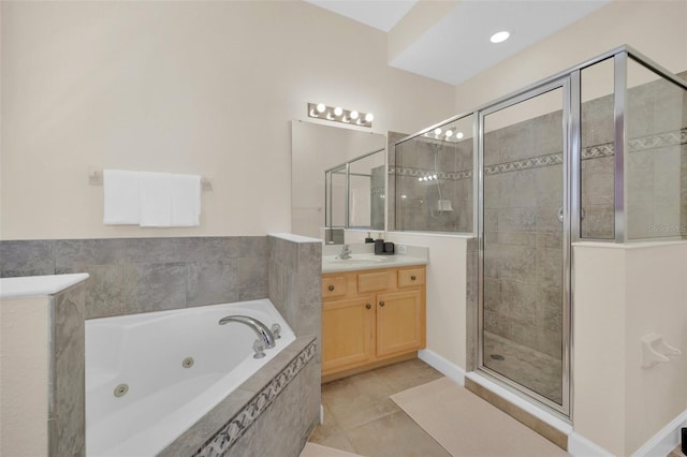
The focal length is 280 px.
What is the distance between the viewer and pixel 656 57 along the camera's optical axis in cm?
175

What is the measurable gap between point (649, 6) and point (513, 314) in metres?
2.24

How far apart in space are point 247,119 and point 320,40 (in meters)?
0.99

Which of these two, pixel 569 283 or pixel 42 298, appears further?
pixel 569 283

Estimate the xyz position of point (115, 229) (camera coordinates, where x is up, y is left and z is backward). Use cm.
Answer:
(0, 147, -180)

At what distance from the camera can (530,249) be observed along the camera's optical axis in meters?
2.21

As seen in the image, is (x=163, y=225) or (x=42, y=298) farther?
(x=163, y=225)

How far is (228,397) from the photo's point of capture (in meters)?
1.00

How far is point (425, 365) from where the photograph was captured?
225 cm

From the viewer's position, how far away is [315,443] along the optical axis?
4.77 ft

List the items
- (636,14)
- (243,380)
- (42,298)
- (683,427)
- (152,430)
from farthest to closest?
1. (636,14)
2. (683,427)
3. (243,380)
4. (152,430)
5. (42,298)

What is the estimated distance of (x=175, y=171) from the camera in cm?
194

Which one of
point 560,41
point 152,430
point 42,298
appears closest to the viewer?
point 42,298

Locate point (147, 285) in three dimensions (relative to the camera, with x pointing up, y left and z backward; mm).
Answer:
(-381, 1299, -1855)

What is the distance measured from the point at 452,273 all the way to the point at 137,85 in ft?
8.29

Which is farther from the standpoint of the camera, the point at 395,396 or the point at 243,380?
the point at 395,396

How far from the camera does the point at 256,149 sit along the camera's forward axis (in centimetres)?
219

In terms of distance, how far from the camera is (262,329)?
145 cm

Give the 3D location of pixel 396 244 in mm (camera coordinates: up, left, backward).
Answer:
(-149, -508, -2674)

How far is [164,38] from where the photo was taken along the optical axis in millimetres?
1903

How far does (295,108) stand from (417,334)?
2114 millimetres

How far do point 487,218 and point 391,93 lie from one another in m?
1.60

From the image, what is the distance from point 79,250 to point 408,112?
2917 millimetres
